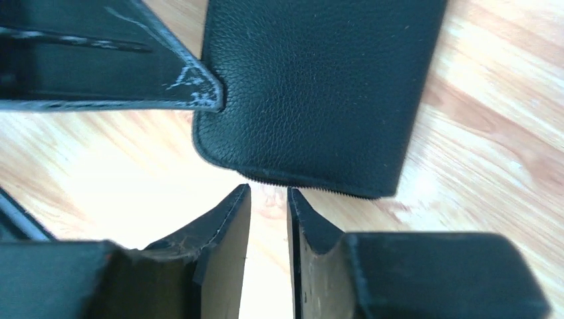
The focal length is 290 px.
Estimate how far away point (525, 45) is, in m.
0.132
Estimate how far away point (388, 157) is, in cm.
13.7
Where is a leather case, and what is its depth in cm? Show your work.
Position in the image: (318, 63)
Opposite edges: (214, 74), (419, 100)
Apparent span = sqrt((419 - 214)^2 + (100 - 74)^2) = 207 px
Actual span: about 9.6 cm
Distance from the camera = focal length * actual span / apparent span = 290 * 9.6 / 207 = 13.4 cm
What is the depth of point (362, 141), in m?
0.135
